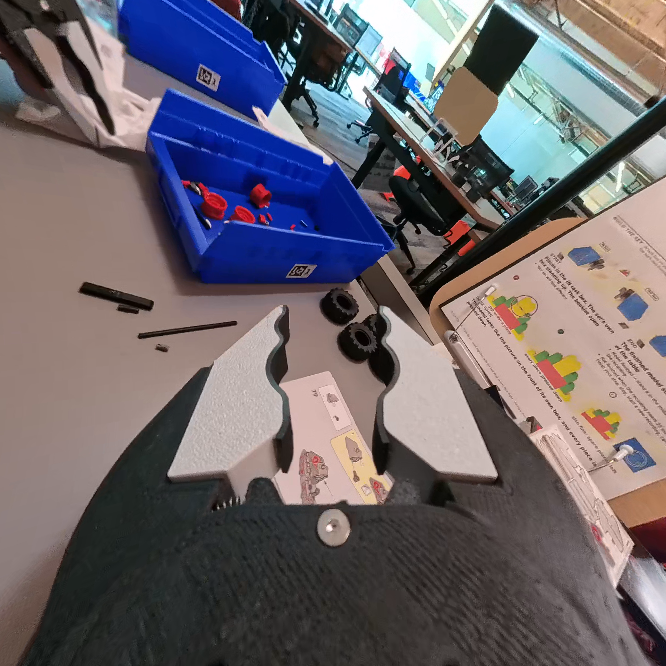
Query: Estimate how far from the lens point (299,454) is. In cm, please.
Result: 27.8
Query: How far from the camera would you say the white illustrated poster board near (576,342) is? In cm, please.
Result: 34.2
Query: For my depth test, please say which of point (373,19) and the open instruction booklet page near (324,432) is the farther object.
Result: point (373,19)
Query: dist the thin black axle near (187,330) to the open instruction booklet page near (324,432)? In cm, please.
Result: 18.0
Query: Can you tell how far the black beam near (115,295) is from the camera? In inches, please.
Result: 10.1
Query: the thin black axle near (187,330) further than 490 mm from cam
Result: no
